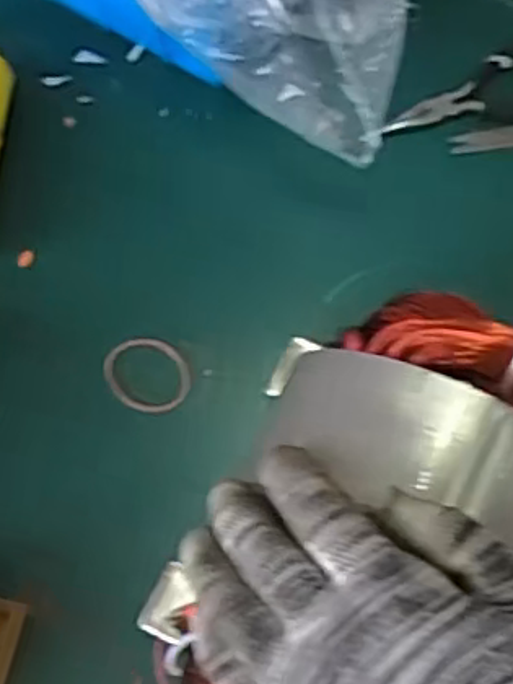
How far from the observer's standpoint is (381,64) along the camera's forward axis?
0.538 metres

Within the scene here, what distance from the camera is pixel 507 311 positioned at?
544mm

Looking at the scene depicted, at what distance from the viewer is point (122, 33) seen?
1.947 ft

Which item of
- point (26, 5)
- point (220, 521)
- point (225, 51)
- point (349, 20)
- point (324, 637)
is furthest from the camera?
point (26, 5)

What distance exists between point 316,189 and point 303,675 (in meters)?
0.337

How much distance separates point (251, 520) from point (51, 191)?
325 mm

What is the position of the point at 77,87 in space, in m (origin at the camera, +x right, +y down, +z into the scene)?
(-0.110, -0.156, 0.589)

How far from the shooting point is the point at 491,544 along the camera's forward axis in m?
0.285

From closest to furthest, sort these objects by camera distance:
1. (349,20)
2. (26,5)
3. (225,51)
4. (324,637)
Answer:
1. (324,637)
2. (225,51)
3. (349,20)
4. (26,5)

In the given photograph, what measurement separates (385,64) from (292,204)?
9.4cm

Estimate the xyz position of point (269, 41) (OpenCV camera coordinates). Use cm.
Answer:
(0.7, -15.0, 47.7)

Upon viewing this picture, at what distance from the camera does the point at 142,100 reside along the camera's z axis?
0.580 m

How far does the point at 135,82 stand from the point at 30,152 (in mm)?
78

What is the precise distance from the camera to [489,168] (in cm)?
55.9

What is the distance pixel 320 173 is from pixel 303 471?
0.282 m

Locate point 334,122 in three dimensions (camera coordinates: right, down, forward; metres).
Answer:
(0.044, -0.122, 0.525)

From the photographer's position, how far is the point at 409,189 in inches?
21.77

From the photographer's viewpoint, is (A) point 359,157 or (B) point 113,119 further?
(B) point 113,119

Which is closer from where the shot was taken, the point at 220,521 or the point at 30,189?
the point at 220,521

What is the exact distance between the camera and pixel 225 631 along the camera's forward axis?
294mm

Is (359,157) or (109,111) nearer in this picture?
(359,157)

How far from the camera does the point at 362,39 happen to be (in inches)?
20.90

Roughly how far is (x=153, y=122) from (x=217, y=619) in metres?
0.358
